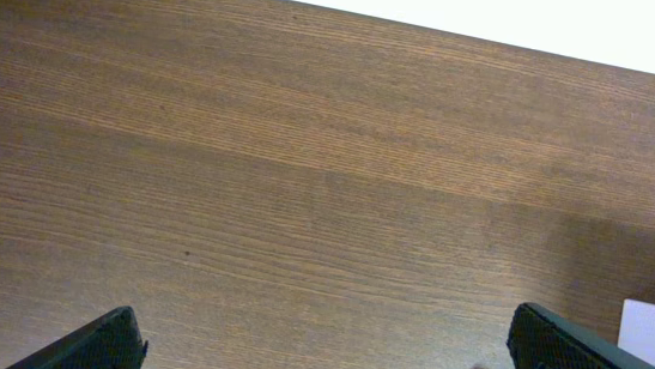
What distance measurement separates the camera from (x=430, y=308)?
334mm

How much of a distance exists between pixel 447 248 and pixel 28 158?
372 mm

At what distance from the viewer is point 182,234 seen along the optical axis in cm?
33.2

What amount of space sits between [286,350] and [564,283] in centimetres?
25.1

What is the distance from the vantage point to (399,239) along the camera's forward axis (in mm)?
341

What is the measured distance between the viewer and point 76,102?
0.34 metres

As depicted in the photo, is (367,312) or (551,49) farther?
(551,49)

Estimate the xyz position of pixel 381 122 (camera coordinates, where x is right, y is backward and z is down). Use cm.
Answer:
(4.9, -35.3, -5.6)

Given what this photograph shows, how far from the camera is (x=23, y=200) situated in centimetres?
33.0

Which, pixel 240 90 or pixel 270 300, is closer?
pixel 270 300

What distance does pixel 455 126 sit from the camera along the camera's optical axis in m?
0.36

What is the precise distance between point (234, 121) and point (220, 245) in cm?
10.9

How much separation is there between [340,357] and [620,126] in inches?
13.18

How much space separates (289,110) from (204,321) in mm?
195

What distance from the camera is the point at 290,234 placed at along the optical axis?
337 mm

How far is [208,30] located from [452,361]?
14.33 inches

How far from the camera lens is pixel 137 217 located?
33.2cm

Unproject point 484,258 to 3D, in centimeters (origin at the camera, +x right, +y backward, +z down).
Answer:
(13.9, -34.2, 6.5)

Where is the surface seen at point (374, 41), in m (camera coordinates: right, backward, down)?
(0.044, -0.363, -0.133)

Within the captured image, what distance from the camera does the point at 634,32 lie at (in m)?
0.35
